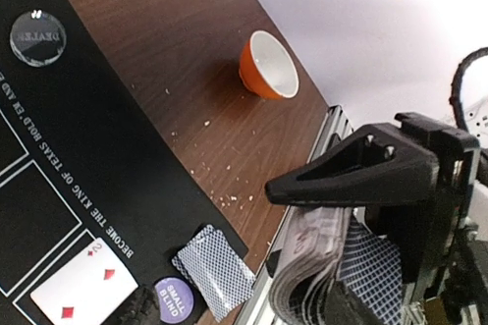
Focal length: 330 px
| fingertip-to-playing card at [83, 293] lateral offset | Left: 136 millimetres |
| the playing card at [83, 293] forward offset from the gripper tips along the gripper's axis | 94 millimetres |
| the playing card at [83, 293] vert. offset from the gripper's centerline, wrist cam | Down: 136 millimetres |
